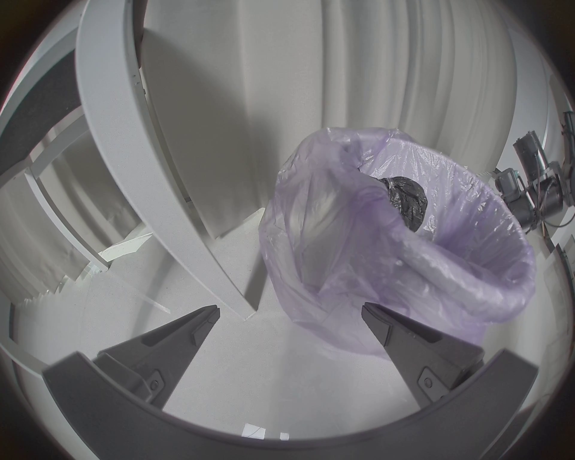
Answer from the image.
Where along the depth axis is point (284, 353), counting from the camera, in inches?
8.1 inches

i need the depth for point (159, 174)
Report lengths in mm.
64 millimetres

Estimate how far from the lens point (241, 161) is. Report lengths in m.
0.293 metres

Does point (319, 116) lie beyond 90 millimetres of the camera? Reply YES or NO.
YES

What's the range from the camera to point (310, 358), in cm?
19.8 centimetres

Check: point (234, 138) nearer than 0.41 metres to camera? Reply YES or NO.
YES

